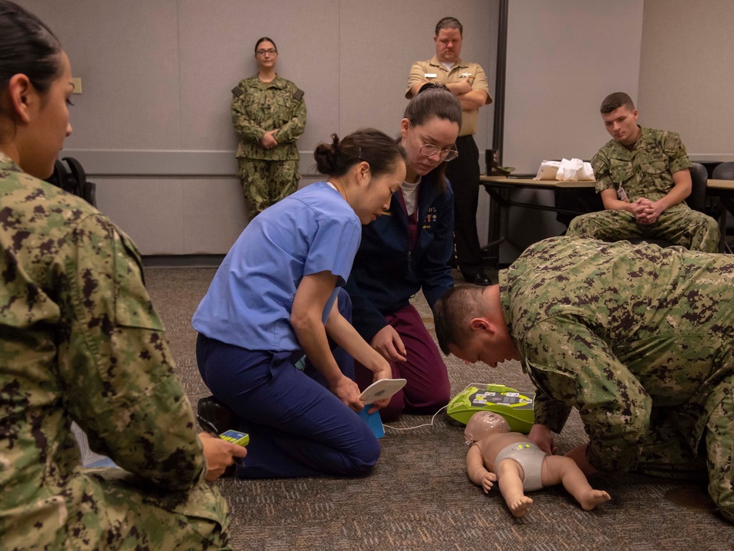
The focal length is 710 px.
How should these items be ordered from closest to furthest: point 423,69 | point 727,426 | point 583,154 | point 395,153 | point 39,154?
point 39,154
point 727,426
point 395,153
point 423,69
point 583,154

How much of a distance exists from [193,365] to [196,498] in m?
2.05

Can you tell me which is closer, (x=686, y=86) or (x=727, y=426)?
(x=727, y=426)

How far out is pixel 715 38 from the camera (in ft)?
22.0

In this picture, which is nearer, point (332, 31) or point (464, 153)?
point (464, 153)

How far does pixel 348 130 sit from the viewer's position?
6273 millimetres

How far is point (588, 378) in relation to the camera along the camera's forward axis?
5.31 feet

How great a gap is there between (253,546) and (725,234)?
434 cm

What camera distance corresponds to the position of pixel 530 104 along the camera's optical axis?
5.94m

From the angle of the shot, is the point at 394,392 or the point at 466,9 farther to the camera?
the point at 466,9

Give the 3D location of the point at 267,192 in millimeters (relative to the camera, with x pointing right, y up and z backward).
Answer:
(-832, 696, -5966)

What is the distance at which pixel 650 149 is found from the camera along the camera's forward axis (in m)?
4.27

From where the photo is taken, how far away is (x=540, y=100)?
234 inches

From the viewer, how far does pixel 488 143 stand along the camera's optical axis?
6.29m

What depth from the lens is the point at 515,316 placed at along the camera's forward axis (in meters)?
1.75

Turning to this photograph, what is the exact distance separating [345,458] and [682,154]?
10.4ft

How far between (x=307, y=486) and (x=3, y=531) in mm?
1160

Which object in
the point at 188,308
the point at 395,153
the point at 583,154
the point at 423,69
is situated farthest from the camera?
the point at 583,154

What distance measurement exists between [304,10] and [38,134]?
17.9 ft

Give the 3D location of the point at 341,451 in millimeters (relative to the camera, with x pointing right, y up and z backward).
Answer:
(-70, -490, -1987)

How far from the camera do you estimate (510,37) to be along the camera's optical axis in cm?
580

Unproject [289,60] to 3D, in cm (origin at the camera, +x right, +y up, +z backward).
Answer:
(-66, 182, -604)

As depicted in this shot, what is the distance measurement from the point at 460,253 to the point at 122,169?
2928mm
